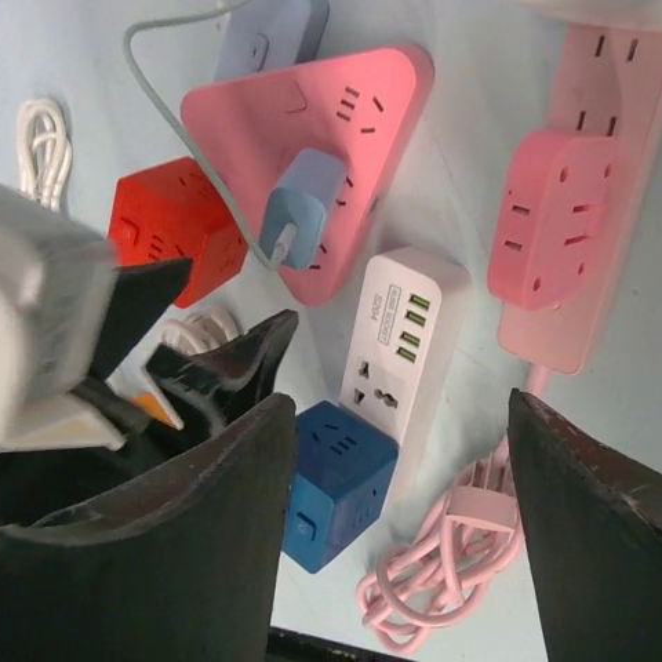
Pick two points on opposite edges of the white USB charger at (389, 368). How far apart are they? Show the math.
Physical size ≈ 5.6 cm
Endpoints: (348, 357), (442, 383)
Size in pixels = √((442 − 348)² + (383 − 357)²) = 98 px
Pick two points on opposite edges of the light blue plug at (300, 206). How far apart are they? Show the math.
Physical size ≈ 2.8 cm
Endpoints: (269, 195), (327, 217)
Size in pixels = √((327 − 269)² + (217 − 195)²) = 62 px
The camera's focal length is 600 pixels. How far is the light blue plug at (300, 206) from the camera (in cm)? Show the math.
Distance from the camera = focal length × physical size / size in pixels = 600 × 2.8 / 62 = 27.1 cm
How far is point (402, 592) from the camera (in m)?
0.38
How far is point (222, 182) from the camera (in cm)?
32.9
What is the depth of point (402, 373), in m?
0.33
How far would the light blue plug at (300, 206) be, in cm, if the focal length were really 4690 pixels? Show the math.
Distance from the camera = focal length × physical size / size in pixels = 4690 × 2.8 / 62 = 211.8 cm
